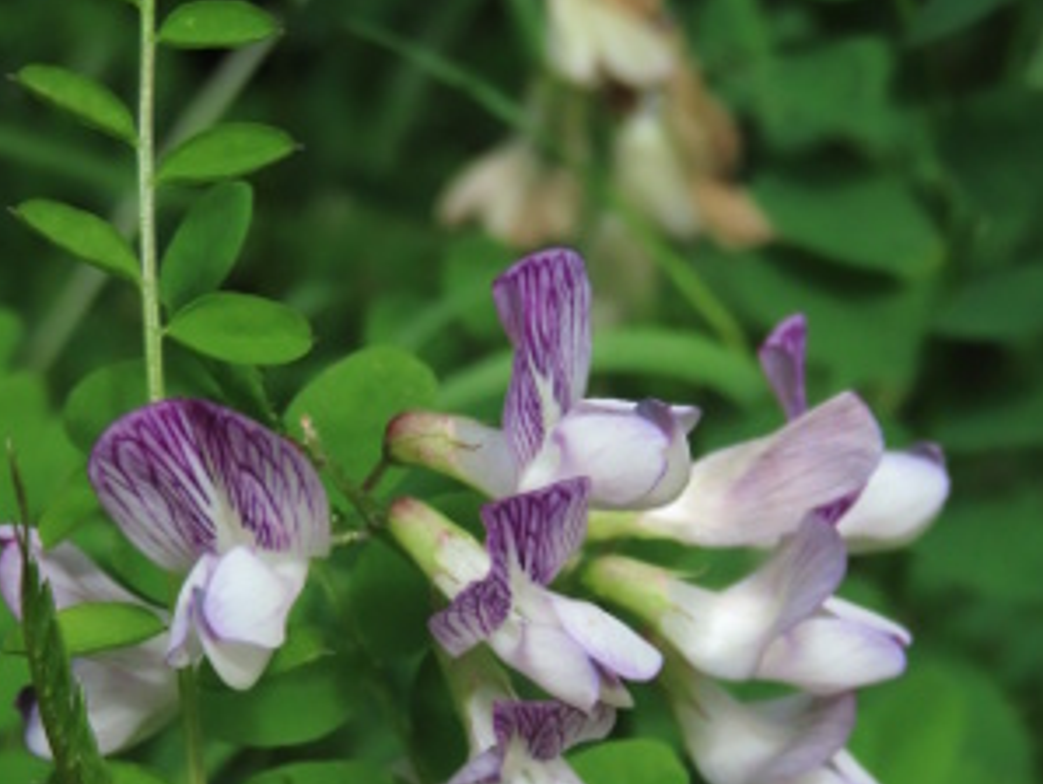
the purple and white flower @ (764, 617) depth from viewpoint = 18 centimeters
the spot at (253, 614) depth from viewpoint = 17 centimeters
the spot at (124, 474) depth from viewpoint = 18 centimeters
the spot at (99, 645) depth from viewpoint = 18 centimeters
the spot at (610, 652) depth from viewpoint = 17 centimeters
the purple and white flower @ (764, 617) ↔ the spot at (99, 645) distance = 3 centimeters
